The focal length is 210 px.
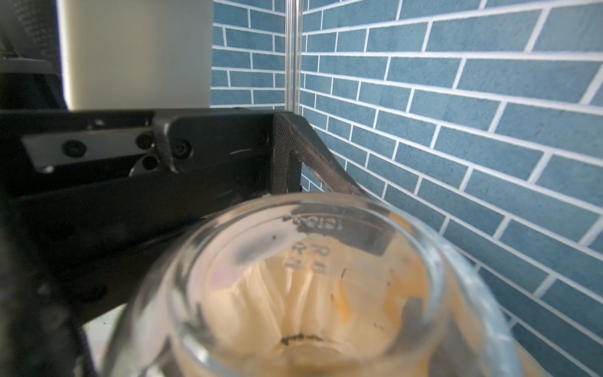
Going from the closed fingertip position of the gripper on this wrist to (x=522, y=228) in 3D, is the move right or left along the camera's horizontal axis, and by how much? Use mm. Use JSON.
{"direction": "right", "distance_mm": 292}

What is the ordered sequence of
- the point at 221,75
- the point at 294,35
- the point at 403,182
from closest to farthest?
the point at 403,182 < the point at 221,75 < the point at 294,35

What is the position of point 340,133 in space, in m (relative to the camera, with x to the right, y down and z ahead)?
(0.095, -0.149, 0.549)

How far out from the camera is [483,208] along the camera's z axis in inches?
12.53

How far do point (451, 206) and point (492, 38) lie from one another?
22.3 centimetres

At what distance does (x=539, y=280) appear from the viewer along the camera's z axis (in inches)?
10.97

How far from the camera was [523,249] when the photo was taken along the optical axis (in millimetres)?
287

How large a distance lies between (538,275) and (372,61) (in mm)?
416

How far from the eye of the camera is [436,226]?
0.384 meters

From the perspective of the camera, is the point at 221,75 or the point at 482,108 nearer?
the point at 482,108

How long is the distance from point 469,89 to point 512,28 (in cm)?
6.8

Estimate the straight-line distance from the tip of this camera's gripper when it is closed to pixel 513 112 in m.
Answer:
0.353

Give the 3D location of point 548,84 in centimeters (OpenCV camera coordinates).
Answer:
(27.8, -11.8, 24.2)

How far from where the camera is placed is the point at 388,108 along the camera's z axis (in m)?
0.418

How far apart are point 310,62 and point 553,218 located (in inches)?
22.45

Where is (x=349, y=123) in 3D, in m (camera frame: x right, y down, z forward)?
(0.109, -0.162, 0.517)

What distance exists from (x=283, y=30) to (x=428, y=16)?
0.377 m

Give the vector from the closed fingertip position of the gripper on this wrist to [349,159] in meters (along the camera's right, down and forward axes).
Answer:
(0.115, -0.137, 0.450)

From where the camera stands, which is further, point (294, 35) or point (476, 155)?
point (294, 35)

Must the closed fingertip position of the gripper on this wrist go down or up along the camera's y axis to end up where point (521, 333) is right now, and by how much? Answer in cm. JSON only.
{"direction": "down", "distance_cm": 13.7}

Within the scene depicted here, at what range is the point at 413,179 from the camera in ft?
1.336

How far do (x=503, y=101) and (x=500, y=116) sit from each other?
1.8 cm

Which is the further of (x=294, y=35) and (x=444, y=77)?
(x=294, y=35)

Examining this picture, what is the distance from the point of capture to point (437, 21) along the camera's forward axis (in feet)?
1.047

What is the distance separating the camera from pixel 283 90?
0.626m

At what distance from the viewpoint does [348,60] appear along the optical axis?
47.5cm

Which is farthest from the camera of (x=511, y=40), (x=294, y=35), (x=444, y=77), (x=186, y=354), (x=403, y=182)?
(x=294, y=35)
